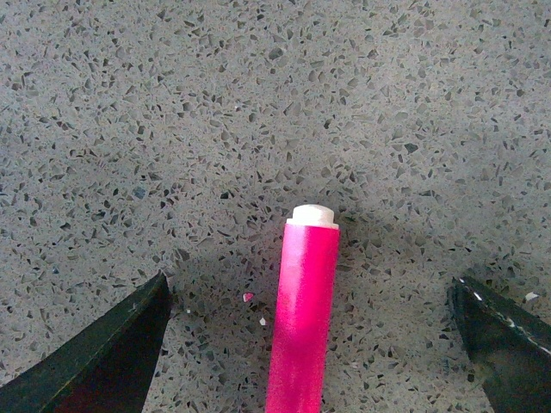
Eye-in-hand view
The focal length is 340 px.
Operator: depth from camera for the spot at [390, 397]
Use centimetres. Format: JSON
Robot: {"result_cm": 9.9}
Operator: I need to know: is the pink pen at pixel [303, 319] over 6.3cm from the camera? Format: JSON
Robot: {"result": true}
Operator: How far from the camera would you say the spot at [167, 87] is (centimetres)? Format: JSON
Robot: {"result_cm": 10.9}
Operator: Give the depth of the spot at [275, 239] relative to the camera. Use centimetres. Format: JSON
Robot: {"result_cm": 10.4}
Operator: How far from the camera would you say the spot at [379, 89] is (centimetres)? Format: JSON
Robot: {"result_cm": 10.5}
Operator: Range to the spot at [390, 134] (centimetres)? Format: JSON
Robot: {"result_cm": 10.4}
